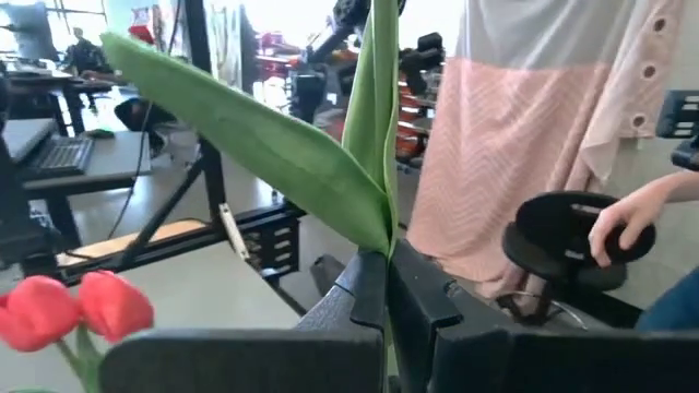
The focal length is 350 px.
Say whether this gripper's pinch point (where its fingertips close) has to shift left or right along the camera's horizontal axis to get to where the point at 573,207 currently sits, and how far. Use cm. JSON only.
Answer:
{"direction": "right", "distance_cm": 73.0}

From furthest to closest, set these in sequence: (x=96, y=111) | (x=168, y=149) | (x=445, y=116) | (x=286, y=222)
(x=168, y=149), (x=96, y=111), (x=445, y=116), (x=286, y=222)

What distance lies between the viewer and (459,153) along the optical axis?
2.196 meters

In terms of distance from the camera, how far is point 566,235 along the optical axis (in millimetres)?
1237

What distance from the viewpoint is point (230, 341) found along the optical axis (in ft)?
0.111

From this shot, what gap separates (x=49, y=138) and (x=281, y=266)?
1111 millimetres

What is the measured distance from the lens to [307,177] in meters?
0.100

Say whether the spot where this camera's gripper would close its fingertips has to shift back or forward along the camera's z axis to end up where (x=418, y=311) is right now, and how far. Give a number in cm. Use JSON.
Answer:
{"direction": "back", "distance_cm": 4.0}

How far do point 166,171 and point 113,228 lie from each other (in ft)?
3.960

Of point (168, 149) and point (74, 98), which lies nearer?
point (74, 98)

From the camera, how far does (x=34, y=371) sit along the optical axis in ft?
1.774

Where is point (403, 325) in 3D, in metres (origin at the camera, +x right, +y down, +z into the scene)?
(0.012, 0.030, 0.083)

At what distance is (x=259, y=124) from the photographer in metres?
0.097

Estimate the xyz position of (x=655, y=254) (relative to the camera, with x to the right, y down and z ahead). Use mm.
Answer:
(1411, 255, 1627)

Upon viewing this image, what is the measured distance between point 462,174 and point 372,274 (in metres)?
2.230

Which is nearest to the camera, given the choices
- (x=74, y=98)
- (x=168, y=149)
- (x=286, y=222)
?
(x=286, y=222)

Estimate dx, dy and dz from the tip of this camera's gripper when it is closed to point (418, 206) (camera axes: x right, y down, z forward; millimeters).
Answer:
(466, 30, 2435)

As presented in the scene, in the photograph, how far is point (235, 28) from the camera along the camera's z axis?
3.995m

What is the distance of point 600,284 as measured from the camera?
1.293 m

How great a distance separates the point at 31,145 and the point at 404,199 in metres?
2.702

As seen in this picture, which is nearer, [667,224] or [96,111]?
[667,224]

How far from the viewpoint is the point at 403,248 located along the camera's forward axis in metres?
0.096

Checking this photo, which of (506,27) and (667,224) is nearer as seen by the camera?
(667,224)

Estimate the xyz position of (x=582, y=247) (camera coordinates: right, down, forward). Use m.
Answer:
(0.808, 0.166, 1.231)

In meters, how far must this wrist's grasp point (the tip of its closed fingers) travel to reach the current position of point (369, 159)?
0.032

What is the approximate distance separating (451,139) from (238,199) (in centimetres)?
192.8

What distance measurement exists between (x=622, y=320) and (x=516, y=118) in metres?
1.169
